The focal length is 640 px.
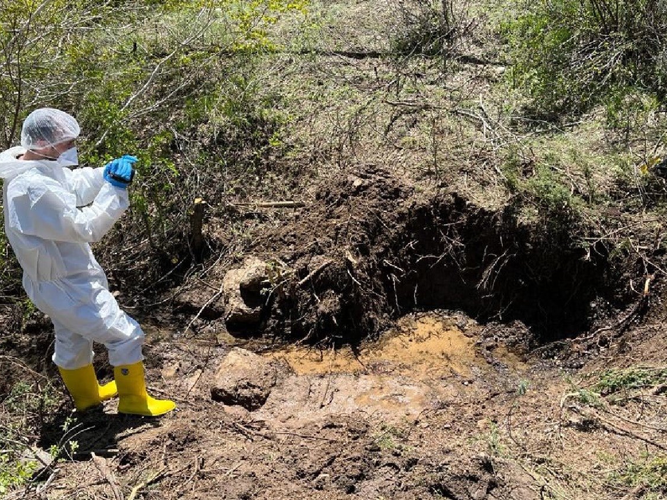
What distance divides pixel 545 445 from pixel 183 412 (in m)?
1.87

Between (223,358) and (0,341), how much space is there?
1416 mm

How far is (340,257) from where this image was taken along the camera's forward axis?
14.8 feet

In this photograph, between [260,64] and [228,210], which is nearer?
[228,210]

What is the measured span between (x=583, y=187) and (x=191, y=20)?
4174 mm

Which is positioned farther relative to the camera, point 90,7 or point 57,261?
point 90,7

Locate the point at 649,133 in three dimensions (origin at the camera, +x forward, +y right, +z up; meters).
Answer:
(5.09, 2.52, 0.93)

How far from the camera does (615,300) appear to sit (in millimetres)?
4280

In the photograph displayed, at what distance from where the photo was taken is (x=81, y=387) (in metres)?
3.42

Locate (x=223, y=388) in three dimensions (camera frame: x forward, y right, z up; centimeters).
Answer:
(369, -63, -79)

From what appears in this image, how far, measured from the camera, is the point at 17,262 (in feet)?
14.5

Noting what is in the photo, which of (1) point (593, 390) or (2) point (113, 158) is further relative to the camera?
(2) point (113, 158)

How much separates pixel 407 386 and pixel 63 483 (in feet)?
6.59

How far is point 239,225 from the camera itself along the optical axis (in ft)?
16.4

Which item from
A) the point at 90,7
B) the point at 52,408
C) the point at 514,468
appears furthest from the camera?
the point at 90,7

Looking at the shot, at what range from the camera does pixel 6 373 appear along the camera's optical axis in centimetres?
381

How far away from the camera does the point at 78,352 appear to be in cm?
331

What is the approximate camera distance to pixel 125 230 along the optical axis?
4.96 meters

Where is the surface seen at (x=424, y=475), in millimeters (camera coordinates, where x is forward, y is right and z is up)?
(2933, 417, -1032)

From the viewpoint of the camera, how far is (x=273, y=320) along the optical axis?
444cm

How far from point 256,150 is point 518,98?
7.76 ft

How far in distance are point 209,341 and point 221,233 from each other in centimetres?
98

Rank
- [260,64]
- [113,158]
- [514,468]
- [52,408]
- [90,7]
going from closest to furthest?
1. [514,468]
2. [52,408]
3. [113,158]
4. [90,7]
5. [260,64]
